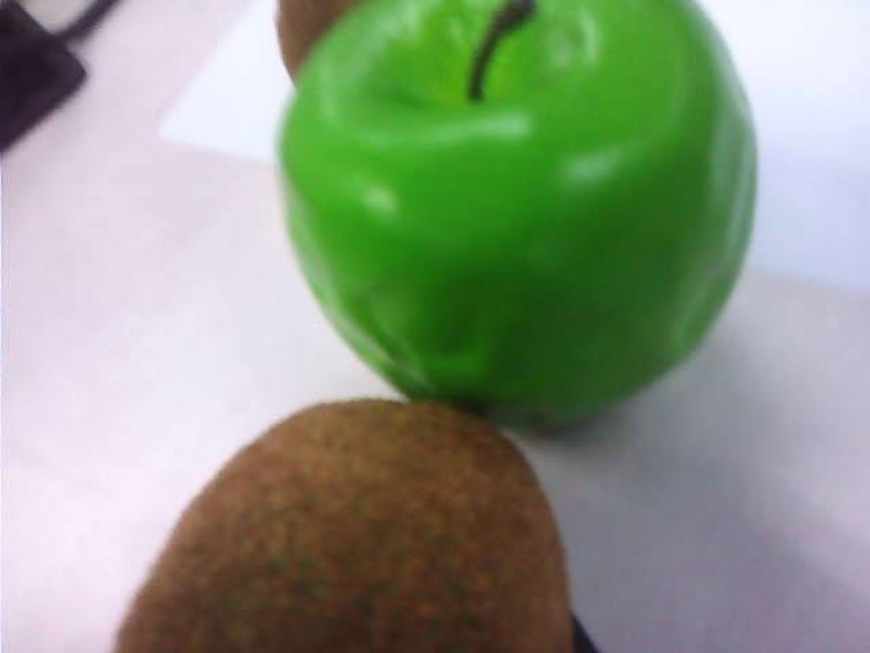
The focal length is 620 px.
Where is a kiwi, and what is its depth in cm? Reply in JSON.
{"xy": [354, 539], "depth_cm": 6.8}
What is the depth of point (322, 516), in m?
0.069
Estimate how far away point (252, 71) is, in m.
0.221
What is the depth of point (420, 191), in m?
0.073
